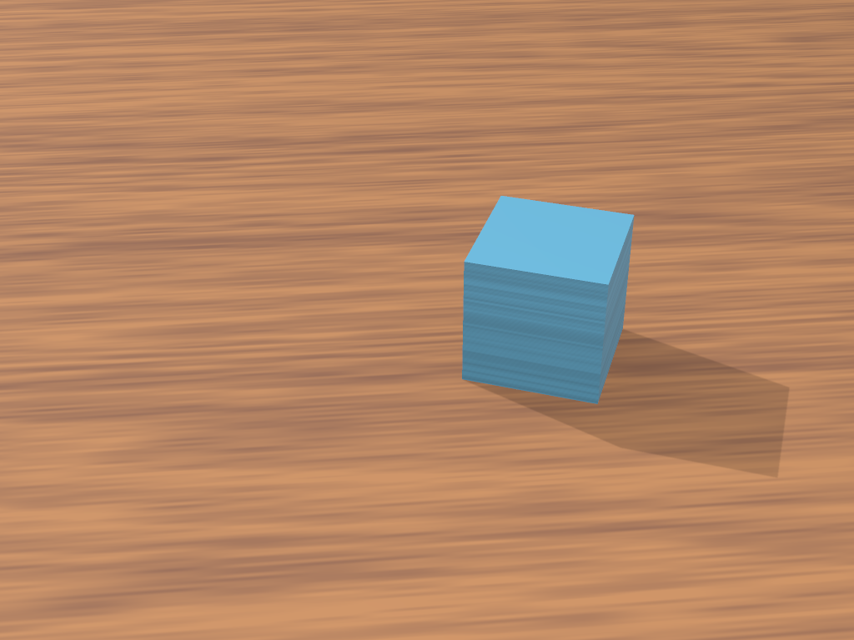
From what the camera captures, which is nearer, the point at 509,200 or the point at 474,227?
the point at 509,200

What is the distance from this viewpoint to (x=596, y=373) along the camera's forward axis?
328 mm

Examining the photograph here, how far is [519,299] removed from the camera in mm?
322

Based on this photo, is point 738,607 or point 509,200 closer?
point 738,607

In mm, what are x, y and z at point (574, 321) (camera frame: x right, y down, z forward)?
(37, 0, 321)

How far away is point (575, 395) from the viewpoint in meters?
0.333

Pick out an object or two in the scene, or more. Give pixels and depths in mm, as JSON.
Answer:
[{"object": "cube", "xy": [545, 297], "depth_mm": 320}]

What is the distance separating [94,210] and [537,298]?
0.171 m

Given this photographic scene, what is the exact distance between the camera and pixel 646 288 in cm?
37.9

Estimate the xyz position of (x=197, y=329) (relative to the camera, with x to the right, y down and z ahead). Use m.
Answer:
(-0.065, 0.003, 0.362)

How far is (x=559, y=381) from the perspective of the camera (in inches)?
13.09

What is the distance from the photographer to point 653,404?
33.3 centimetres

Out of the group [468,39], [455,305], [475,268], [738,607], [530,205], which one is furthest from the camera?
[468,39]

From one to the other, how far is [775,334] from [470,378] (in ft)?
0.290

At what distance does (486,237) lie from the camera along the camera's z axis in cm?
33.2

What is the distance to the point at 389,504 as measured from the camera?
301 mm

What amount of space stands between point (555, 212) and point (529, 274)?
31 mm
